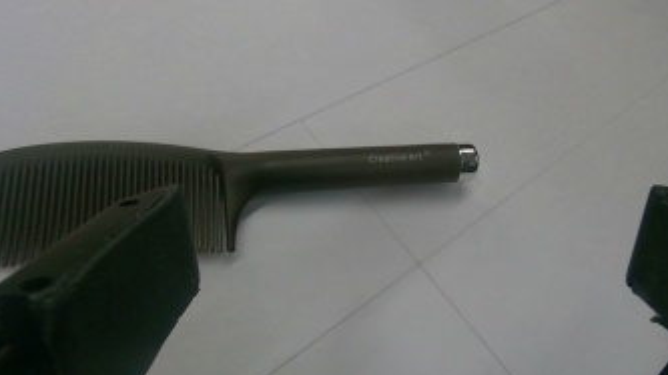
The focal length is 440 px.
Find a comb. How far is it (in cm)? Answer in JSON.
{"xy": [35, 187], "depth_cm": 16.5}
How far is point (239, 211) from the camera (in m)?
0.181
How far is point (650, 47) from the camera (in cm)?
30.8
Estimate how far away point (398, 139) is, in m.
0.222
